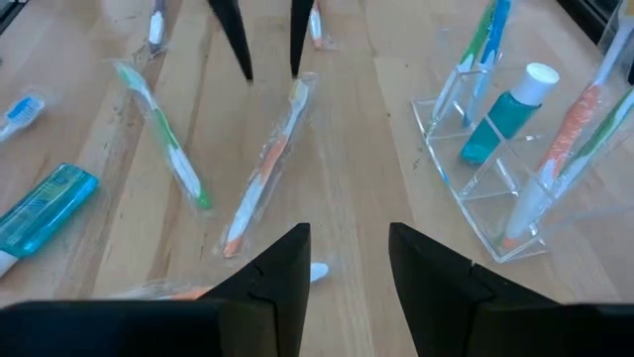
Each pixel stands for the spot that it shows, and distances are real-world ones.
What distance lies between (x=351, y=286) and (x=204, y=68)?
10.65 inches

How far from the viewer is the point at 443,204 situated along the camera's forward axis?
26.8 centimetres

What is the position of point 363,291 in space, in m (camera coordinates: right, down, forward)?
(0.031, 0.078, 0.225)

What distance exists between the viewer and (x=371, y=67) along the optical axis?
361 millimetres

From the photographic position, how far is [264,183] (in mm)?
267

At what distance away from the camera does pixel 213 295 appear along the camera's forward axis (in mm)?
60

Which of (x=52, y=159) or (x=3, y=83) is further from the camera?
(x=3, y=83)

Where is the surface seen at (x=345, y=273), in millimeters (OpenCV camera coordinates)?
(19, 67, 231)

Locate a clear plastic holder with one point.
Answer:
(495, 170)

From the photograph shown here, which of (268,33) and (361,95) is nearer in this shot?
(361,95)

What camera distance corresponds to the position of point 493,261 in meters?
0.24

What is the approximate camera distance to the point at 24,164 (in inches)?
10.41

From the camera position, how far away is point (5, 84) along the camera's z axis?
31.2cm

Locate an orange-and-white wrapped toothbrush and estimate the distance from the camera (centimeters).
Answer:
(264, 170), 27.5 centimeters

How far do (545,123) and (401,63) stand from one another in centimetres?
16.3

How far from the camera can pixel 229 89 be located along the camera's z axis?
328mm

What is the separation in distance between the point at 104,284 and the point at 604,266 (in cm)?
36.9

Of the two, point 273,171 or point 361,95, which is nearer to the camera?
point 273,171

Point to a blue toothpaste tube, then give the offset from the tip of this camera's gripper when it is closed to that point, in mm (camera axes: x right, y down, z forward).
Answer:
(505, 113), offset (130, -69, 130)

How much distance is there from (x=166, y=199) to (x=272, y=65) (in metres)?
0.19
